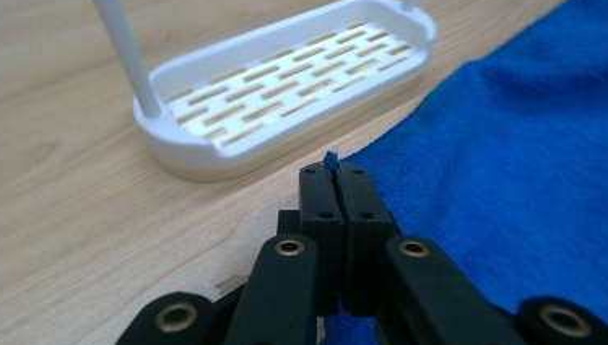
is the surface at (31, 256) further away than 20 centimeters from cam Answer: Nope.
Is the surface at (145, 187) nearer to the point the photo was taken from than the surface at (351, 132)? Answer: Yep.
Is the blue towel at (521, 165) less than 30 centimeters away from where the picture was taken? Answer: Yep.
